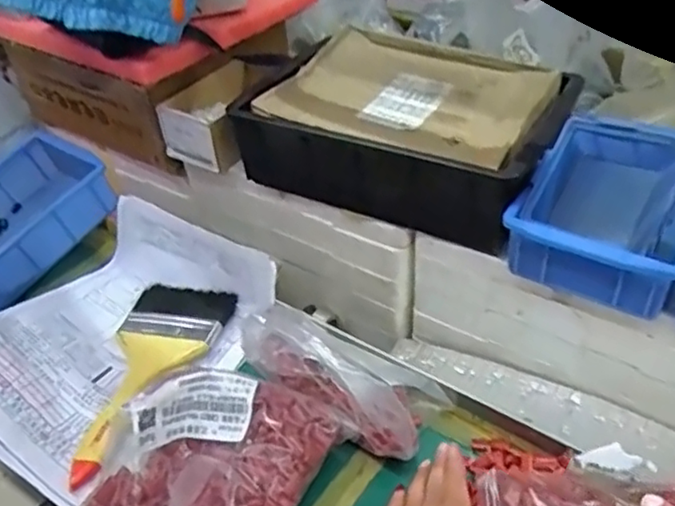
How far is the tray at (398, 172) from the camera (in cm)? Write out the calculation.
Edges: (244, 91), (530, 179)
Real size ≈ 29.2 cm
Size in the image = √((530 - 244)² + (179 - 91)²) = 299 px
Focal length ≈ 630 px
Depth = focal length · real size / size in the image = 630 · 29.2 / 299 = 61.5 cm
